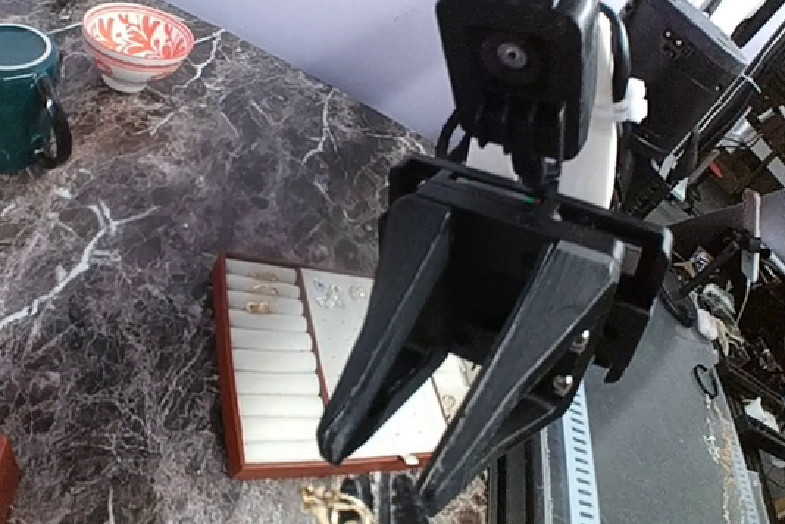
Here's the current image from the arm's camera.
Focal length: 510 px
Shifting the gripper to the camera's left: is that moving closer to the dark green mug?
Answer:
yes
Does the left side of the frame lie nearer to the dark green mug than the right side does?
Answer:
yes
